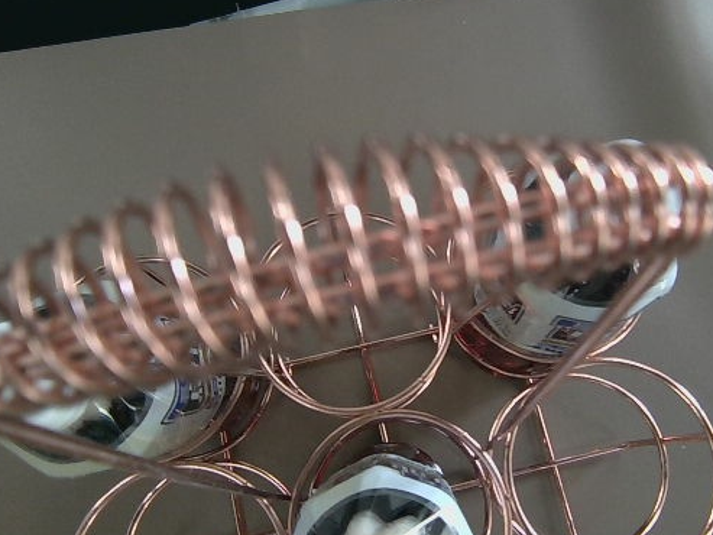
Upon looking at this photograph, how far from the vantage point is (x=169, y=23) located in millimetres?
533

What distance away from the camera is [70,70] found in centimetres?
44.9

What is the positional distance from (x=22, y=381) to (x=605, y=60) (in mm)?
431

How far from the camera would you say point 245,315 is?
0.071m

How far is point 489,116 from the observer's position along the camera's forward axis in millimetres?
425

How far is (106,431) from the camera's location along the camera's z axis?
0.206 metres

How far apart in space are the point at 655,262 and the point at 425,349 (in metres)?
0.307

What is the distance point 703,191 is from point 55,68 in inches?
17.96

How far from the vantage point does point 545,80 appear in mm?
430

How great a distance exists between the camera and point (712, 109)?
0.418 metres

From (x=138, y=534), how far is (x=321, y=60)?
305 mm

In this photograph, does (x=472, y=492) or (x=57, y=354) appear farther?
(x=472, y=492)

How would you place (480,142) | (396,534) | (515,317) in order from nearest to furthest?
(396,534)
(515,317)
(480,142)

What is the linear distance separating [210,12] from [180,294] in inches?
20.21

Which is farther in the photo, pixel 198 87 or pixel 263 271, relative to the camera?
pixel 198 87

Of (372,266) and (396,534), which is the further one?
(396,534)

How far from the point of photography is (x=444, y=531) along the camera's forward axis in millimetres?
192

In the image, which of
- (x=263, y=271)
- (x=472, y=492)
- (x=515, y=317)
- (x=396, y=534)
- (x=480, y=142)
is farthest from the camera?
(x=480, y=142)

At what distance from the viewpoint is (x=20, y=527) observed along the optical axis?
0.374 meters

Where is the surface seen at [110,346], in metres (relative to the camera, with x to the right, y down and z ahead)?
(-0.027, 0.009, 0.075)

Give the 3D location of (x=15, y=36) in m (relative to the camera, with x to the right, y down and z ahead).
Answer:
(-0.241, -0.163, 0.499)

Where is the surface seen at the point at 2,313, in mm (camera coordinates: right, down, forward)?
(-40, 5, 78)

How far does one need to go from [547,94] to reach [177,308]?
0.398 metres
